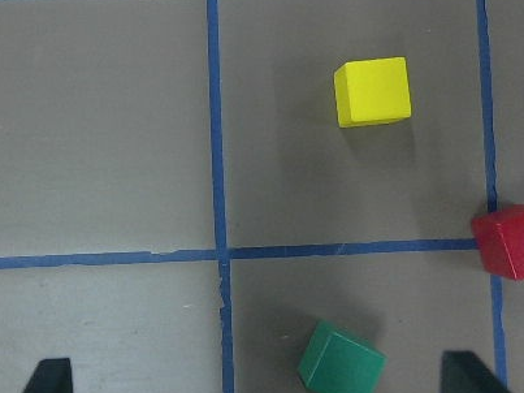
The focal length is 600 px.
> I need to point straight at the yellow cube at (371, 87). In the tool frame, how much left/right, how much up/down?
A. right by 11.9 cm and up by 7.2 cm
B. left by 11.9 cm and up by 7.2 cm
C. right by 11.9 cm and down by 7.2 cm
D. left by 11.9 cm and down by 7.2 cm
A
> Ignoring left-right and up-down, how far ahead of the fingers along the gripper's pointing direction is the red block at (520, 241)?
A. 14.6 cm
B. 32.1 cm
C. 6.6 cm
B
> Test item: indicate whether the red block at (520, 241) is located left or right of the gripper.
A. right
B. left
A
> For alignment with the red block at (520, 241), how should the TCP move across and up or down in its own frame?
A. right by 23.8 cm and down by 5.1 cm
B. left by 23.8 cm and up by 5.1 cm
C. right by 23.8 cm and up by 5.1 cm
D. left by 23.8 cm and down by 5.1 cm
A
